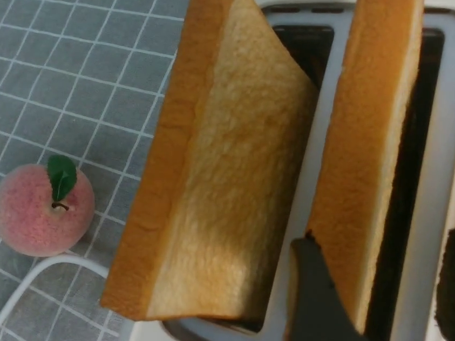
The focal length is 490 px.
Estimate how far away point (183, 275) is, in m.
0.136
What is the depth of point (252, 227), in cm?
17.1
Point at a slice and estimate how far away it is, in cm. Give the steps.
Location: (194, 266)
Edges: (179, 317), (267, 22)
Size in the image = √((267 - 179)² + (317 - 22)²) = 308 px
Actual size ≈ 8.9 cm
Depth = focal length · actual size / size in the image = 490 · 8.9 / 308 = 14.2 cm
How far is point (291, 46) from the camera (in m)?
0.220
